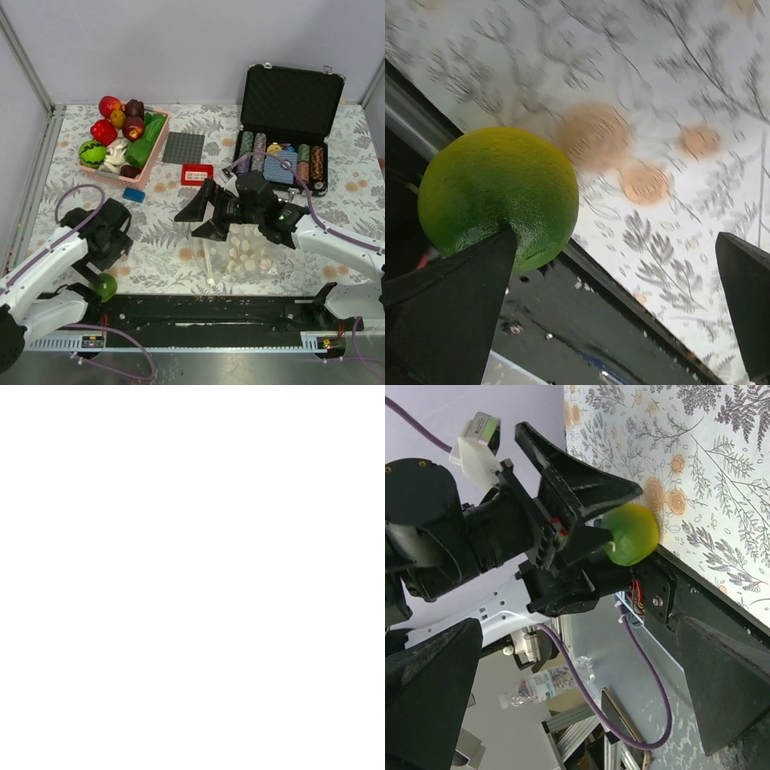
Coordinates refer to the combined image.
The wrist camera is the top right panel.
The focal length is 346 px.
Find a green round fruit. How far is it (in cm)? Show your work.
Position in the image: (497, 197)
Endpoints: (417, 193), (579, 204)
Size in the image = √((579 − 417)² + (204 − 193)²) = 162 px
Physical size ≈ 7.0 cm
Depth = focal length × physical size / size in the image = 346 × 7.0 / 162 = 15.0 cm
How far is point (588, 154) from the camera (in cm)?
18.9
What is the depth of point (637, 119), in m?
0.18
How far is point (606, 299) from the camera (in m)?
0.26
